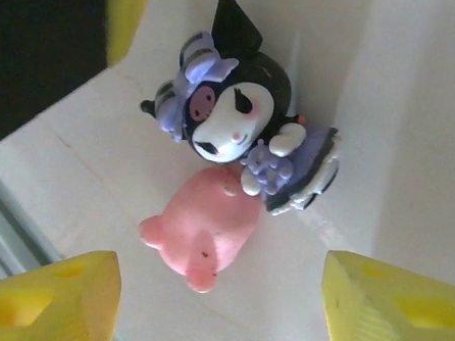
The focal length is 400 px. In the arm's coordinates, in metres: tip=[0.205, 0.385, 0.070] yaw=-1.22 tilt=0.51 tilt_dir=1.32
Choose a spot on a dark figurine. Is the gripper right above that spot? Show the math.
Dark figurine: at (234, 112)
Where the gripper would land: (265, 220)
Error right in the picture ≈ -0.008 m
Error up in the picture ≈ 0.033 m
Picture right, in the arm's axes = (cos(yaw), sin(yaw)) = (cos(-1.22), sin(-1.22)) = (0.344, -0.939)
Picture up, in the arm's axes = (-sin(yaw), cos(yaw)) = (0.939, 0.344)
Move = error right * picture right + error up * picture up = -0.008 * (0.344, -0.939) + 0.033 * (0.939, 0.344) = (0.028, 0.019) m
Target = tip + move = (0.205, 0.385) + (0.028, 0.019) = (0.233, 0.404) m
Length of the move = sqrt(0.028^2 + 0.019^2) = 0.034 m
Lined up (within 0.02 m)? 0.034 >= 0.02, so no
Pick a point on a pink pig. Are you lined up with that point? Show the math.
Pink pig: at (198, 240)
Where the gripper would land: (265, 220)
Error right in the picture ≈ -0.024 m
Error up in the picture ≈ -0.013 m
Picture right, in the arm's axes = (cos(yaw), sin(yaw)) = (cos(-1.22), sin(-1.22)) = (0.344, -0.939)
Picture up, in the arm's axes = (-sin(yaw), cos(yaw)) = (0.939, 0.344)
Move = error right * picture right + error up * picture up = -0.024 * (0.344, -0.939) + (-0.013) * (0.939, 0.344) = (-0.020, 0.018) m
Target = tip + move = (0.205, 0.385) + (-0.020, 0.018) = (0.185, 0.403) m
Length of the move = sqrt((-0.020)^2 + 0.018^2) = 0.027 m
Lined up (within 0.02 m)? 0.027 >= 0.02, so no
